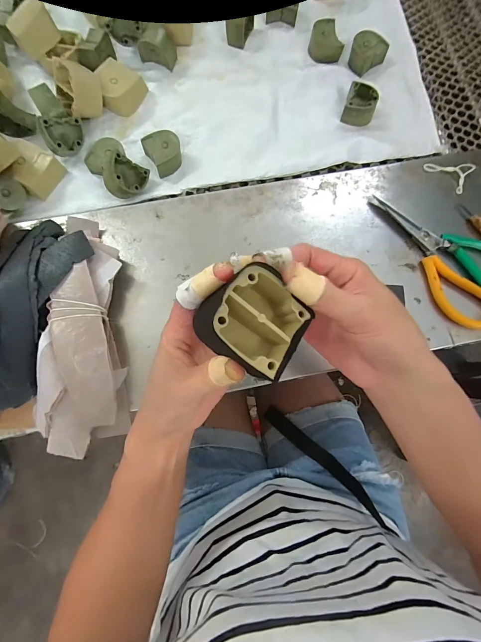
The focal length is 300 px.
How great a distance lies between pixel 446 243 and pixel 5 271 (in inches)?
18.53

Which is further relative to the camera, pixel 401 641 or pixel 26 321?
pixel 26 321

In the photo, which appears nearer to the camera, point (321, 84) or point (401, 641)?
point (401, 641)

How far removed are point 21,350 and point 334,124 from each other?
0.47 m

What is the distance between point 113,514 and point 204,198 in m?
0.33

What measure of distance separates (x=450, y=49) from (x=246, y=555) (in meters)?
0.71

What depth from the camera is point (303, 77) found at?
42.4cm

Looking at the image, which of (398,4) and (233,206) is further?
(398,4)

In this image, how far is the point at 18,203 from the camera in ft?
1.17

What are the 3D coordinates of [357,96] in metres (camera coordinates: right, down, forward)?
(0.156, -0.300, 0.404)

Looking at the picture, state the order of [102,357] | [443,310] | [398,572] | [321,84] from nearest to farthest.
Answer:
[398,572] < [102,357] < [443,310] < [321,84]

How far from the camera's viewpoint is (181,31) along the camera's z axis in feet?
1.38

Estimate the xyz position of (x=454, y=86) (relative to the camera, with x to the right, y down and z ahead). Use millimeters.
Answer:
(301, -329, 425)

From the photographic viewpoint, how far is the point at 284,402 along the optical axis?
50.4 centimetres

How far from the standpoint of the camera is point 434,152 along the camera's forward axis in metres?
0.40

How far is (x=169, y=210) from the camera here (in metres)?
0.36

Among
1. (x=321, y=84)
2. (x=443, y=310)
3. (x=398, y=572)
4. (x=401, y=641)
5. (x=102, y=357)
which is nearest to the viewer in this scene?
(x=401, y=641)

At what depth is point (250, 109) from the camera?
405 millimetres

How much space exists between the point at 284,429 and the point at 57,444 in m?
0.31

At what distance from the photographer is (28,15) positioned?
37.4 centimetres

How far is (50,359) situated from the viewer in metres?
0.28

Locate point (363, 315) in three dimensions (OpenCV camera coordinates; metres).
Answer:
(0.071, -0.003, 0.174)

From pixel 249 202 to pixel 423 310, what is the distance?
238mm
